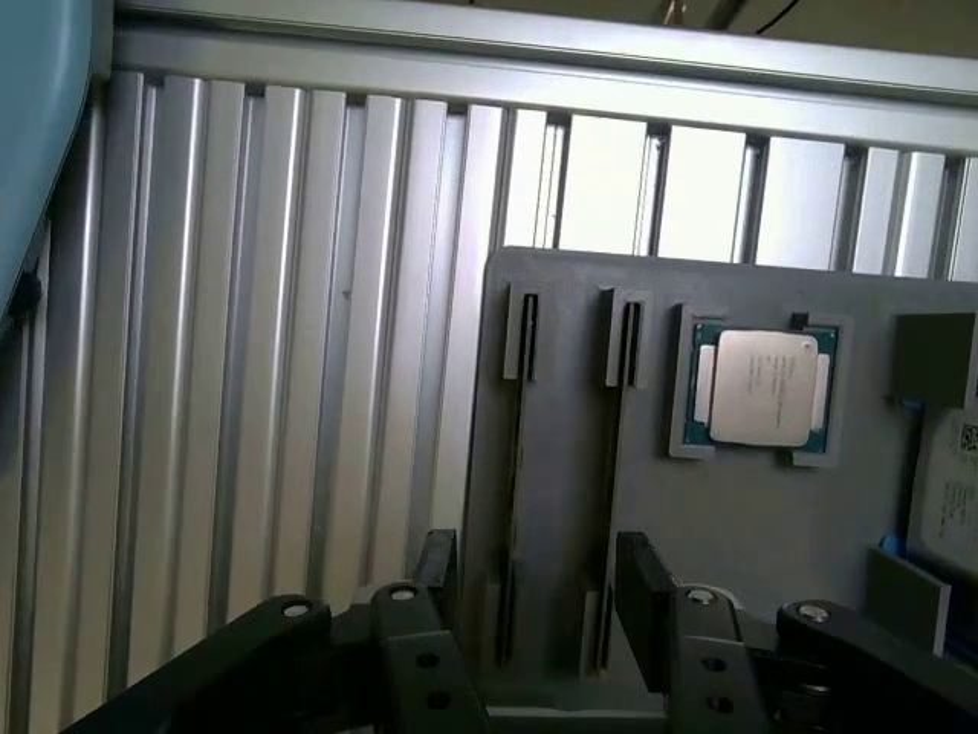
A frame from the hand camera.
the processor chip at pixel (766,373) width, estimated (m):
0.038
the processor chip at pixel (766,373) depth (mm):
221
